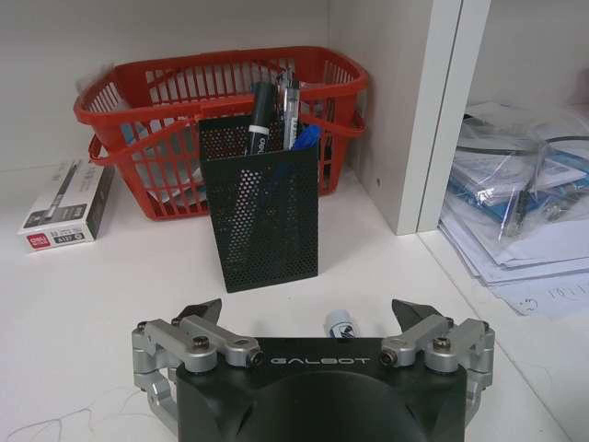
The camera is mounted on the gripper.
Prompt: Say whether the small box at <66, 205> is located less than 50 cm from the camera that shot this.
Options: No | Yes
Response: Yes

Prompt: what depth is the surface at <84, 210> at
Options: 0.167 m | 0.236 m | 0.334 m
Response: 0.334 m

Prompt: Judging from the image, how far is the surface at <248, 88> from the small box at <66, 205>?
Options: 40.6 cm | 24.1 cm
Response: 24.1 cm

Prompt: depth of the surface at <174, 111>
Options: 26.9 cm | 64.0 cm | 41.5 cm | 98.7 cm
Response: 26.9 cm

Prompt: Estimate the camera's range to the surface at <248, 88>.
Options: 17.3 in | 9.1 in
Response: 17.3 in

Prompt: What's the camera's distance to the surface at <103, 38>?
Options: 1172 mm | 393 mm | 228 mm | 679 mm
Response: 393 mm

